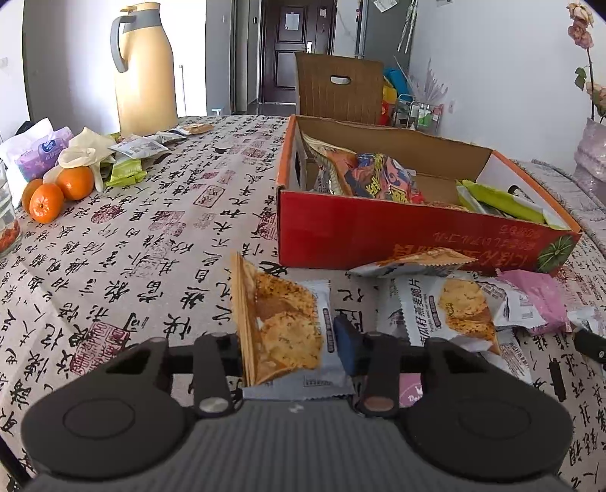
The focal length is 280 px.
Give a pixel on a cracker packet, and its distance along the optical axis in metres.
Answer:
[280, 326], 0.128 metres

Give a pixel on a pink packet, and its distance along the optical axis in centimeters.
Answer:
(534,299), 17.7 centimeters

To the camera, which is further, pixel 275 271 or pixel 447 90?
pixel 447 90

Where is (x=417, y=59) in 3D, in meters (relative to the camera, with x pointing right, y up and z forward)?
(1.147, 1.854, 2.062)

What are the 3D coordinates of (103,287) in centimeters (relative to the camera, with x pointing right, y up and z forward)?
(-16.3, -2.8, 19.5)

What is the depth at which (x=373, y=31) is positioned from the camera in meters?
2.141

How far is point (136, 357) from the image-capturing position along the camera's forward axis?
7.7 cm

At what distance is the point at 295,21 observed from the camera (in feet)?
10.933

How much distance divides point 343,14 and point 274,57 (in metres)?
1.338

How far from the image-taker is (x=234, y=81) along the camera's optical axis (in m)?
3.045

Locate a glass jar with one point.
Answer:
(8, 220)

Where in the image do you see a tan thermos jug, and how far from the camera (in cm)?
(146,72), 42.2 cm

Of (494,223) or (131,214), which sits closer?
(494,223)

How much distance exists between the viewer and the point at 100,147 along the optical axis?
0.325 m

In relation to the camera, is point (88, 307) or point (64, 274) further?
point (64, 274)

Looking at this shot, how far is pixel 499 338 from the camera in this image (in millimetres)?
162

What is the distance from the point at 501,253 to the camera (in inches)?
8.14

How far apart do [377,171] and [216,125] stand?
17.80 inches

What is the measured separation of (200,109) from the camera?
2388 mm

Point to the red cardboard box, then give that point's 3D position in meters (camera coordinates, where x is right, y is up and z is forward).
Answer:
(379,231), at (0.058, 0.016, 0.198)

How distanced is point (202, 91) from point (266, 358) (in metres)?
2.821

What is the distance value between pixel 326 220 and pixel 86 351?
0.196m
